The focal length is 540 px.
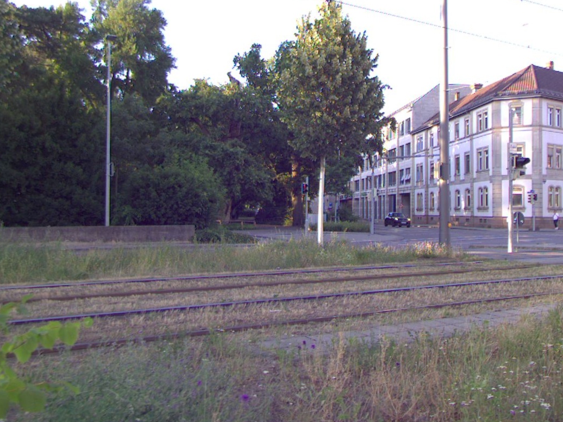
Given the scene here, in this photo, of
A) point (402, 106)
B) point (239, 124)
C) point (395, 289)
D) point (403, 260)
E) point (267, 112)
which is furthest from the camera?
point (402, 106)

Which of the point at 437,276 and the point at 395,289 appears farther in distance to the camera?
the point at 437,276

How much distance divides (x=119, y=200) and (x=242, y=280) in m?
18.5

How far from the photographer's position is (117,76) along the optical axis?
4809cm

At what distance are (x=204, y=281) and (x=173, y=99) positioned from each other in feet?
117

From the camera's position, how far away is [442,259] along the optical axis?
13.7 meters

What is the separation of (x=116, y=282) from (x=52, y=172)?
16.7m

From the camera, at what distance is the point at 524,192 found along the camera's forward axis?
164 feet

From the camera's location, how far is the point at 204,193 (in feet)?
87.9

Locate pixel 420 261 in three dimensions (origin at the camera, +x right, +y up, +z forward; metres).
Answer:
(3.45, -1.20, 13.28)

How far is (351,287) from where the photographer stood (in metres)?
9.13

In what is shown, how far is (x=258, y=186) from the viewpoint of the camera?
4141cm

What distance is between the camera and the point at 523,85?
50.9 metres

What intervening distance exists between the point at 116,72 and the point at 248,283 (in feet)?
143

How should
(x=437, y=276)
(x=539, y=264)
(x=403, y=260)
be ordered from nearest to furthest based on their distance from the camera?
(x=437, y=276), (x=539, y=264), (x=403, y=260)

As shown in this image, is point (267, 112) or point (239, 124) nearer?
point (267, 112)

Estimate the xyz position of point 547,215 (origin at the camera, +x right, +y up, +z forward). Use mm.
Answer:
(25324, -425, 50729)

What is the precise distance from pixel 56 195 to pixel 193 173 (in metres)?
6.51

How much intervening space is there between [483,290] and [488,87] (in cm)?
5541

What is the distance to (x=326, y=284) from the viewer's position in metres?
9.65

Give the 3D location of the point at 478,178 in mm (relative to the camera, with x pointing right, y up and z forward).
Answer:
(20009, 3181, 54143)

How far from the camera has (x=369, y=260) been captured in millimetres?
13487

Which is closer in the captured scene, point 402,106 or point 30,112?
point 30,112
